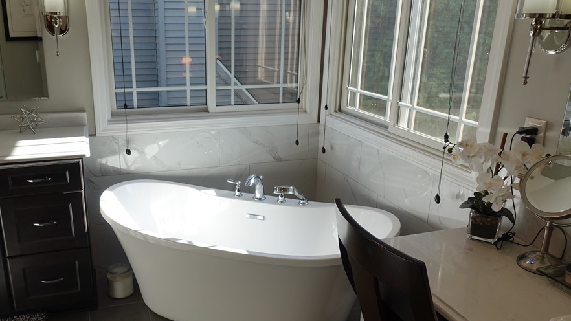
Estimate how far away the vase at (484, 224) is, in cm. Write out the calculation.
Edge pixels: (468, 223), (499, 229)
Real size ≈ 11.3 cm
Apparent size = √((499 − 468)² + (229 − 223)²) = 32 px
Focal length ≈ 470 px
Depth = focal length × real size / apparent size = 470 × 11.3 / 32 = 166.0 cm
